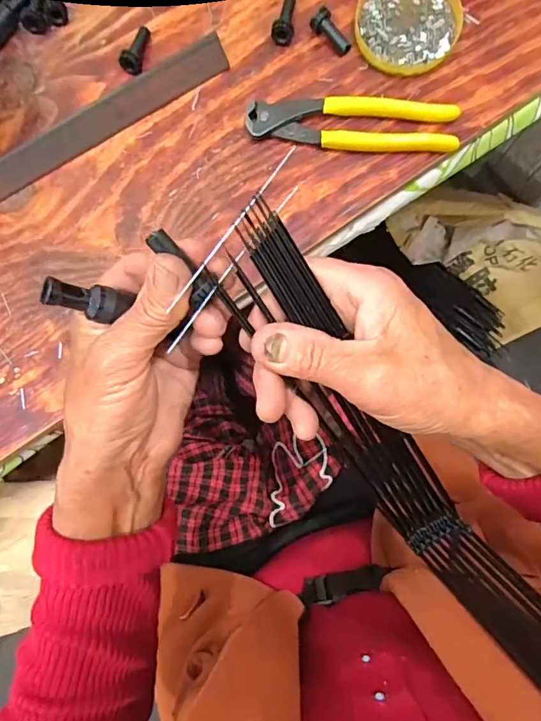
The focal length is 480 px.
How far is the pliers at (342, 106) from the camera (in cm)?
37.9
